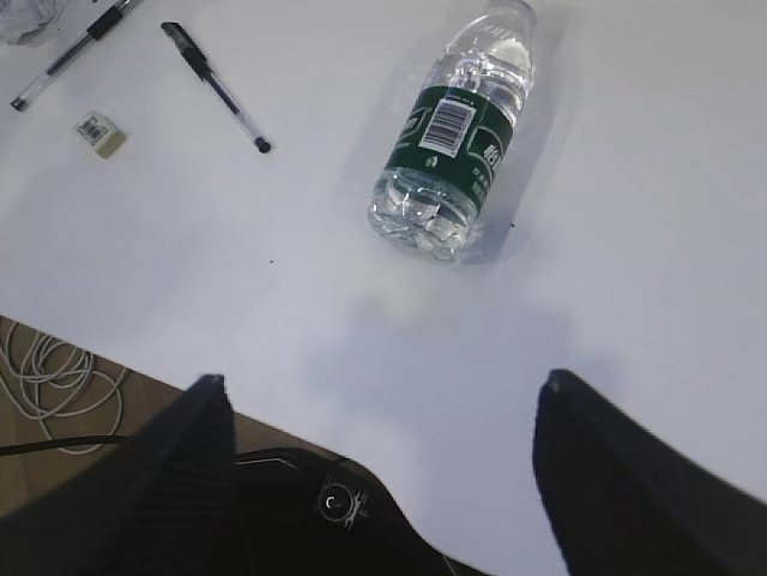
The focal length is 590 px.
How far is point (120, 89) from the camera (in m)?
0.460
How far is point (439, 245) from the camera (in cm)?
32.3
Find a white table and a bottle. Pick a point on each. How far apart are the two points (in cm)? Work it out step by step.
White table: at (623, 265), depth ≈ 33.1 cm
Bottle: at (461, 133), depth ≈ 31.6 cm
Offset across the image ≈ 11.6 cm
Depth offset = 33.1 - 31.6 = 1.5 cm
Total distance = √(offset across the image² + depth offset²) = √(11.6² + 1.5²) = 11.7 cm
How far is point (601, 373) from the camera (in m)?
0.314
